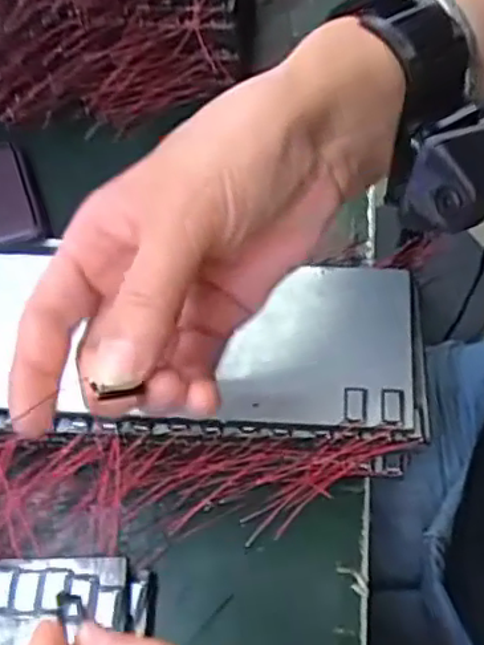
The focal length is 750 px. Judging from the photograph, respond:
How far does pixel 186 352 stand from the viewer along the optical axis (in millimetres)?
278

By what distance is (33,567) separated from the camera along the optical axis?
0.304 m

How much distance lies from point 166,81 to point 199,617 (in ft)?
0.969

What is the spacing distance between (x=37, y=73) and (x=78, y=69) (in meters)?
0.022

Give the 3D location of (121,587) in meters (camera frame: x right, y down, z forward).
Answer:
(-0.050, 0.110, 0.300)

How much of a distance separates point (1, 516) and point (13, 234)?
0.158 metres

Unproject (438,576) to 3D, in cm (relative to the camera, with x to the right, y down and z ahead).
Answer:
(12.0, 15.6, 44.5)

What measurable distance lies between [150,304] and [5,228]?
20.3 cm

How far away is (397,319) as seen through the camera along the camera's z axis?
34.3 cm

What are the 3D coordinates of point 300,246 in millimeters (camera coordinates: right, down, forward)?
(22, -27, 281)

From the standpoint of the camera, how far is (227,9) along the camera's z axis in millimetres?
413

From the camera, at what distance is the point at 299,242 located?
281mm

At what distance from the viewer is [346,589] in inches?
12.32

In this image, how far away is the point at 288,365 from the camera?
331mm

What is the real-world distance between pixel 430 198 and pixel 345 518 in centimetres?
14.4

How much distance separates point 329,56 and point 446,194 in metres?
0.064

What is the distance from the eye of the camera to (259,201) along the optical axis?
251 mm

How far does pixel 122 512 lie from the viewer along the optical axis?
330 millimetres
